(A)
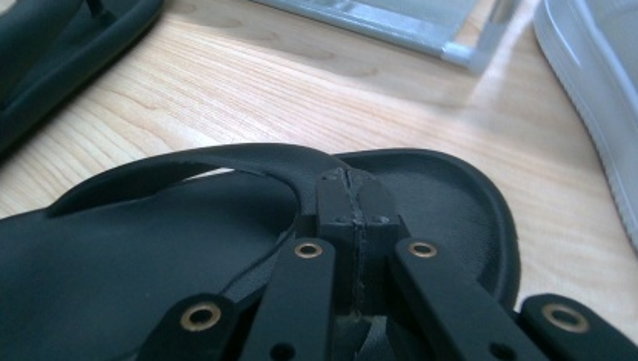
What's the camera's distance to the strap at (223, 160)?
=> 179 mm
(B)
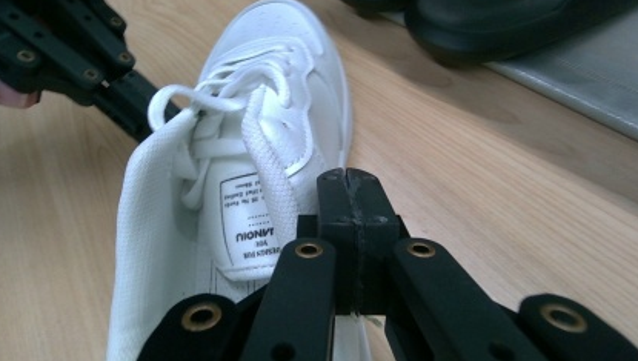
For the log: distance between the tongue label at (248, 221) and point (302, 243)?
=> 66 mm
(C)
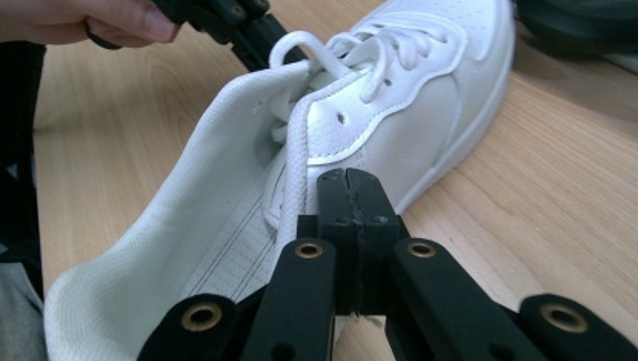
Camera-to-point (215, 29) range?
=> 162 mm
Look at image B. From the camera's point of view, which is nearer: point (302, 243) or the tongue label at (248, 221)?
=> point (302, 243)
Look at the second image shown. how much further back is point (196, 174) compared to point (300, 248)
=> 78 mm
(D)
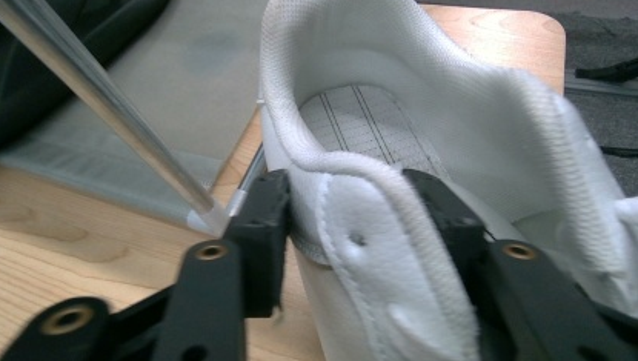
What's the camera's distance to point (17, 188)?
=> 231 mm
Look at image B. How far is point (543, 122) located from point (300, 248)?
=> 194 mm
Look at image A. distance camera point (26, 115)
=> 215 mm
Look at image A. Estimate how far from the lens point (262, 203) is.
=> 178 mm
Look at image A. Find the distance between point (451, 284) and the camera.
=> 61 mm
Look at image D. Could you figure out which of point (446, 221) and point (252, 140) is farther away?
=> point (252, 140)
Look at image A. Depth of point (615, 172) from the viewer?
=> 158 mm
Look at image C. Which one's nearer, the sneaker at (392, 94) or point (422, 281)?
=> point (422, 281)
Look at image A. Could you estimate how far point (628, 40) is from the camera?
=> 154 mm
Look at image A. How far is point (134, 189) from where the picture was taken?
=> 193 mm
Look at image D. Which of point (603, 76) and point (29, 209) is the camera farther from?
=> point (603, 76)
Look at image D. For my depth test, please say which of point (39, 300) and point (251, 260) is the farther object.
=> point (39, 300)
